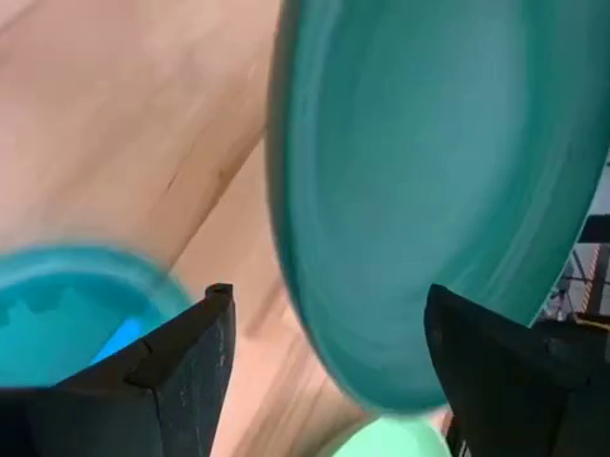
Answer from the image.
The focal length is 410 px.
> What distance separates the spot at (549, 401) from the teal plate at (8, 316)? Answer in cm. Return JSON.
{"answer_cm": 21.7}
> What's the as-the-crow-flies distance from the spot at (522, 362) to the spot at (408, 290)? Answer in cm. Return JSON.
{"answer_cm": 12.1}
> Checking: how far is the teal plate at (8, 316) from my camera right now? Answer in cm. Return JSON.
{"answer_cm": 18.8}
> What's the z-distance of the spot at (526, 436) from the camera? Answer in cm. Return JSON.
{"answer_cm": 6.6}
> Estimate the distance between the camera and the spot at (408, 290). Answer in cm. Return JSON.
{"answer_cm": 18.7}
